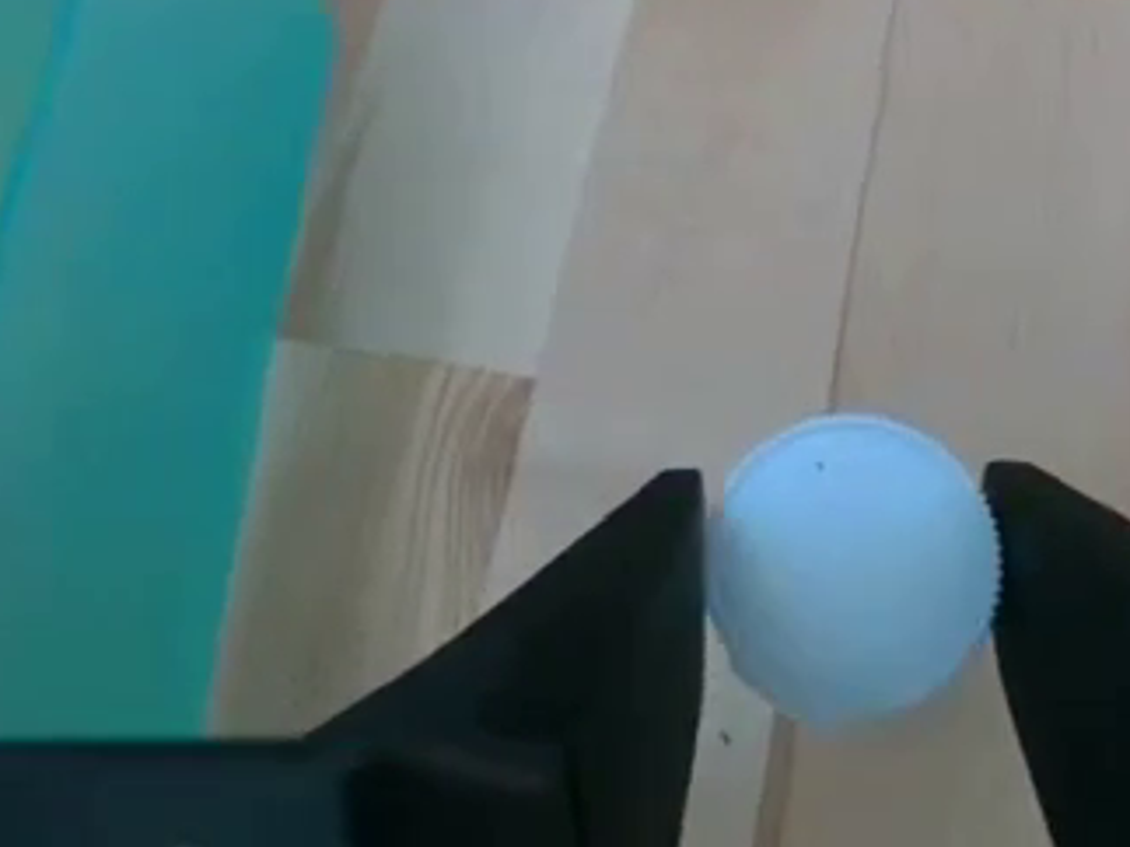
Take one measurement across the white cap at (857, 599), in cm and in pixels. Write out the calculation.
Physical size ≈ 2.8 cm
Opposite edges: (827, 419), (877, 716)
Apparent size = √((877 − 827)² + (716 − 419)²) = 301 px
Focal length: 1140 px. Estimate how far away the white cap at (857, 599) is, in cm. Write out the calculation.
Distance = focal length × physical size / apparent size = 1140 × 2.8 / 301 = 10.6 cm
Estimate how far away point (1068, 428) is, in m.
0.166
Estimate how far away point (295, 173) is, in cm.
18.3
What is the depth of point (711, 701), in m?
0.158
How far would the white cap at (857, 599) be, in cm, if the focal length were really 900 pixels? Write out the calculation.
Distance = focal length × physical size / apparent size = 900 × 2.8 / 301 = 8.4 cm
